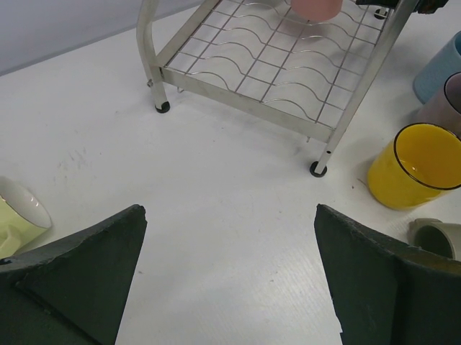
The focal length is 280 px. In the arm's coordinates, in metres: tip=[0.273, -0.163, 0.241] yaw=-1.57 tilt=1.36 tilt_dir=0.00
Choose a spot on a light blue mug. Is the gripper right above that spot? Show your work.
Light blue mug: pixel (444, 65)
Going straight down, the gripper lands at: (230, 273)
Gap right in the image ≈ 0.310 m
Gap up in the image ≈ 0.285 m
Image right, in the arm's axes = (cos(yaw), sin(yaw)) = (cos(-1.57), sin(-1.57)) = (0.001, -1.000)
Image up, in the arm's axes = (-sin(yaw), cos(yaw)) = (1.000, 0.001)
Move = gap right · image right + gap up · image up = 0.310 · (0.001, -1.000) + 0.285 · (1.000, 0.001) = (0.285, -0.310) m
New position = tip + move = (0.273, -0.163) + (0.285, -0.310) = (0.558, -0.473) m
Distance to move = √(0.285² + (-0.310)²) = 0.421 m
Lined up (within 0.02 m)? 0.421 ≥ 0.02, so no
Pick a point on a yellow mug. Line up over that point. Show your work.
Yellow mug: pixel (416, 169)
Going straight down, the gripper lands at: (230, 273)
Gap right in the image ≈ 0.259 m
Gap up in the image ≈ 0.139 m
Image right, in the arm's axes = (cos(yaw), sin(yaw)) = (cos(-1.57), sin(-1.57)) = (0.001, -1.000)
Image up, in the arm's axes = (-sin(yaw), cos(yaw)) = (1.000, 0.001)
Move = gap right · image right + gap up · image up = 0.259 · (0.001, -1.000) + 0.139 · (1.000, 0.001) = (0.139, -0.259) m
New position = tip + move = (0.273, -0.163) + (0.139, -0.259) = (0.412, -0.422) m
Distance to move = √(0.139² + (-0.259)²) = 0.294 m
Lined up before moving (within 0.02 m)? 0.294 ≥ 0.02, so no
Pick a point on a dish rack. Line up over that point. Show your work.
Dish rack: pixel (300, 75)
Going straight down, the gripper lands at: (230, 273)
Gap right in the image ≈ 0.116 m
Gap up in the image ≈ 0.326 m
Image right, in the arm's axes = (cos(yaw), sin(yaw)) = (cos(-1.57), sin(-1.57)) = (0.001, -1.000)
Image up, in the arm's axes = (-sin(yaw), cos(yaw)) = (1.000, 0.001)
Move = gap right · image right + gap up · image up = 0.116 · (0.001, -1.000) + 0.326 · (1.000, 0.001) = (0.326, -0.116) m
New position = tip + move = (0.273, -0.163) + (0.326, -0.116) = (0.599, -0.279) m
Distance to move = √(0.326² + (-0.116)²) = 0.346 m
Lined up before moving (within 0.02 m)? 0.346 ≥ 0.02, so no
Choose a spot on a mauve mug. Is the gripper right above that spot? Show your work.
Mauve mug: pixel (442, 111)
Going straight down, the gripper lands at: (230, 273)
Gap right in the image ≈ 0.271 m
Gap up in the image ≈ 0.190 m
Image right, in the arm's axes = (cos(yaw), sin(yaw)) = (cos(-1.57), sin(-1.57)) = (0.001, -1.000)
Image up, in the arm's axes = (-sin(yaw), cos(yaw)) = (1.000, 0.001)
Move = gap right · image right + gap up · image up = 0.271 · (0.001, -1.000) + 0.190 · (1.000, 0.001) = (0.190, -0.271) m
New position = tip + move = (0.273, -0.163) + (0.190, -0.271) = (0.463, -0.434) m
Distance to move = √(0.190² + (-0.271)²) = 0.331 m
Lined up (within 0.02 m)? 0.331 ≥ 0.02, so no
